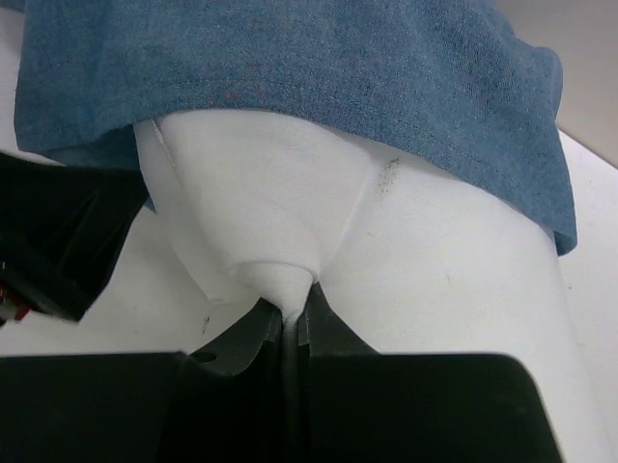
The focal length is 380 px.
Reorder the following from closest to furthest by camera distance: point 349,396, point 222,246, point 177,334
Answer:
point 349,396, point 222,246, point 177,334

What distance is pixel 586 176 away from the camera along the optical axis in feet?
1.493

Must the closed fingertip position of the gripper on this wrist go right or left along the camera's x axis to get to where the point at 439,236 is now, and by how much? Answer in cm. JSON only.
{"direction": "right", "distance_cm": 6.6}

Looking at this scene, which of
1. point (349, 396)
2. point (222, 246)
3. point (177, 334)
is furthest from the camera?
point (177, 334)

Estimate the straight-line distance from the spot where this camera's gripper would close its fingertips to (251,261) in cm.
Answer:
3.0

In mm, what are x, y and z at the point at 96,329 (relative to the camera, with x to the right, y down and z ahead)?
(-181, 79, 315)

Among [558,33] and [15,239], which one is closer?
[15,239]

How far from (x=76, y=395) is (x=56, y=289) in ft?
0.476

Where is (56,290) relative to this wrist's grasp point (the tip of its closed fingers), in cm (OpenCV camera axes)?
(-9.7, 0.3, 0.2)

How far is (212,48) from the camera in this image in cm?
13.6

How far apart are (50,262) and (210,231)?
0.223ft

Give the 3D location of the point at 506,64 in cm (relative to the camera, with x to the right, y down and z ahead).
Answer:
(9.0, -7.9, 17.5)

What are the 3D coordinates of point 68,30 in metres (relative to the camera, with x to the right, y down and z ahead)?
(-0.110, -0.092, 0.169)

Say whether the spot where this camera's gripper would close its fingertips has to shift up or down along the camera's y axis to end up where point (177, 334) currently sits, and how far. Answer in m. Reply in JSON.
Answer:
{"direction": "down", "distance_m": 0.066}

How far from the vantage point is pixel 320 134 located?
5.70 inches

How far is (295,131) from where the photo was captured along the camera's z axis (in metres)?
0.139

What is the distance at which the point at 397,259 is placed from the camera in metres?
0.176

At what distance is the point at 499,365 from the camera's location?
0.109ft

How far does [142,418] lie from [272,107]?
121 mm

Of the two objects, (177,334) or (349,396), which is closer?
(349,396)

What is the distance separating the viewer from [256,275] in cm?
12.4

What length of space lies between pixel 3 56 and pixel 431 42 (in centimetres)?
39.1

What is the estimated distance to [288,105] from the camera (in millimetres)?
136

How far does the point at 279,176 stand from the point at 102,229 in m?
0.087

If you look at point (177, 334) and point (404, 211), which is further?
point (177, 334)

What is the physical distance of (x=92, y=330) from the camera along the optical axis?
31.4 centimetres

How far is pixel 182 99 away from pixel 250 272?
66 mm
